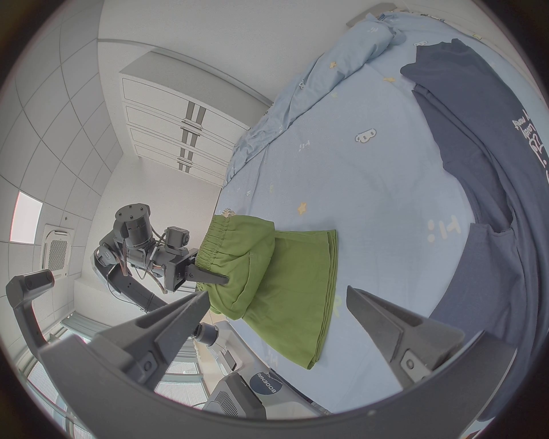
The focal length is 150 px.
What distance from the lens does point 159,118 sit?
1.180 m

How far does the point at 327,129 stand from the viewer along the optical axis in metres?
0.393

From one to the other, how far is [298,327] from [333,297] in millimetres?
100

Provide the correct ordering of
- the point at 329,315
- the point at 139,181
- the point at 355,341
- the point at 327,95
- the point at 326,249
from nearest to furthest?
the point at 355,341, the point at 329,315, the point at 326,249, the point at 327,95, the point at 139,181

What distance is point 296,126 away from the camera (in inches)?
22.25

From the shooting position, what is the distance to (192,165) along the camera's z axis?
6.738 ft

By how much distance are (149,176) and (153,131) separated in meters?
1.985

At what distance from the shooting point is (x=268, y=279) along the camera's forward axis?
359mm

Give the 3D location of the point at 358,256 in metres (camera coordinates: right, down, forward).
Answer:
(0.145, 0.062, 0.227)

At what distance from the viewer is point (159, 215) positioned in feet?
9.012

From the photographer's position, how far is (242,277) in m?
0.255

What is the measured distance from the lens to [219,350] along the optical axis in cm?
41.9

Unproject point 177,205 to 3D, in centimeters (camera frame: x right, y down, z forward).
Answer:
(-214.0, -31.0, 295.7)

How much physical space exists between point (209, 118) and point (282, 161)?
1215 mm

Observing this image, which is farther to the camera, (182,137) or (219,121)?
(182,137)

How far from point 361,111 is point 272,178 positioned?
1.289 feet

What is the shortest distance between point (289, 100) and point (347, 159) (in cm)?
52.2

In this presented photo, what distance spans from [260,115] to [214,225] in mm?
1599

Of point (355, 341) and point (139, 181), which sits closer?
point (355, 341)

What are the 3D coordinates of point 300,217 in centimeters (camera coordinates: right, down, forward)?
(7.1, -0.5, 38.1)

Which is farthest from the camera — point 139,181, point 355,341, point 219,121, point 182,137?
point 139,181

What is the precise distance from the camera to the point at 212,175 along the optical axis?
7.498 feet

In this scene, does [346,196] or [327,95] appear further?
[327,95]
